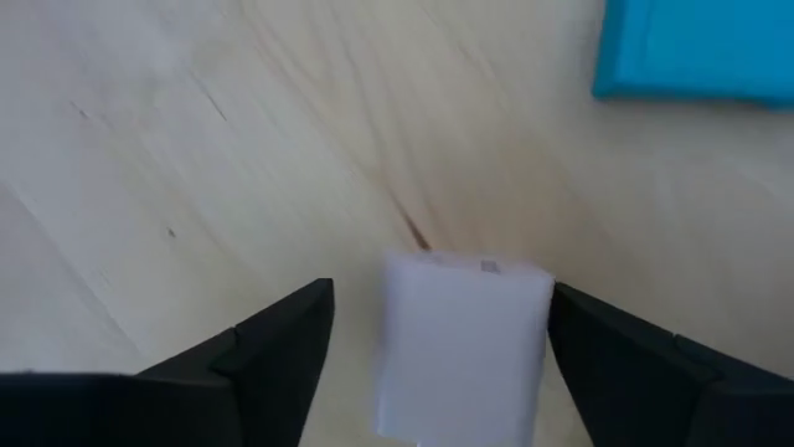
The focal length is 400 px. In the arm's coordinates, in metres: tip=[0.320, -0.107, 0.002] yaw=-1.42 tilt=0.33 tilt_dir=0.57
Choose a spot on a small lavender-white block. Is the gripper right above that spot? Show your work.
Small lavender-white block: at (462, 342)
Where the gripper would land: (437, 297)
Gap right in the picture ≈ 0.006 m
Gap up in the picture ≈ -0.006 m
Picture right, in the arm's axes = (cos(yaw), sin(yaw)) = (cos(-1.42), sin(-1.42)) = (0.150, -0.989)
Picture up, in the arm's axes = (-sin(yaw), cos(yaw)) = (0.989, 0.150)
Move = gap right × picture right + gap up × picture up = 0.006 × (0.150, -0.989) + (-0.006) × (0.989, 0.150) = (-0.005, -0.007) m
Goal = tip + move = (0.320, -0.107) + (-0.005, -0.007) = (0.315, -0.114) m
Length of the move = √((-0.005)² + (-0.007)²) = 0.009 m
Lined up (within 0.02 m)? 0.009 < 0.02, so yes
